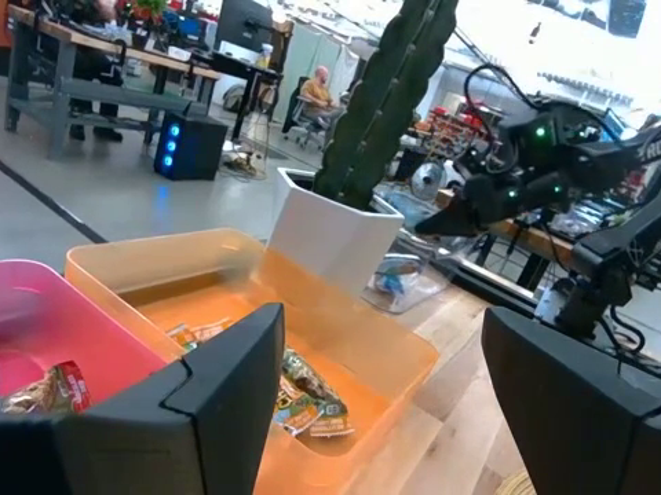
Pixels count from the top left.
1. ok so the spot at pixel (214, 72) and the spot at pixel (62, 184), which one is further away from the camera in this shot
the spot at pixel (214, 72)
2. How far is the spot at pixel (69, 58) from me, looking through this camera in centimetres? Round it. Don't use digits.
two hundred eighty-one centimetres
3. Farther one, the spot at pixel (65, 187) or the spot at pixel (342, 453)?
the spot at pixel (65, 187)
4. whats closer to the camera the spot at pixel (150, 186) or the spot at pixel (157, 337)
the spot at pixel (157, 337)
